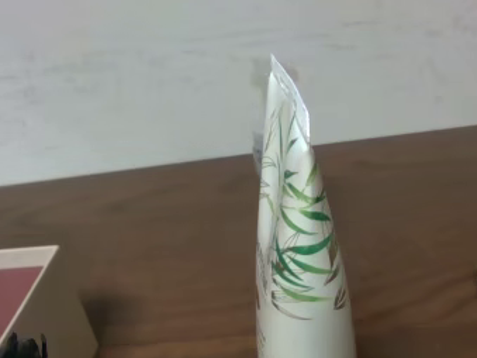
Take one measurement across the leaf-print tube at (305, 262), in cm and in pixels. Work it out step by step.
Real size ≈ 3.2 cm
Edges: (257, 266), (340, 260)
Size in pixels = √((340 − 257)² + (266 − 260)²) = 83 px
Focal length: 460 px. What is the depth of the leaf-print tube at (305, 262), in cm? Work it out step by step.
Distance = focal length × real size ÷ size in pixels = 460 × 3.2 ÷ 83 = 17.7 cm
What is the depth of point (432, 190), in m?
0.485
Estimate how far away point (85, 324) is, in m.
0.316
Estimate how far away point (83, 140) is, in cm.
57.5
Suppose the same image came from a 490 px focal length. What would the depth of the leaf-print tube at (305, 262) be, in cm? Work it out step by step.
Distance = focal length × real size ÷ size in pixels = 490 × 3.2 ÷ 83 = 18.9 cm
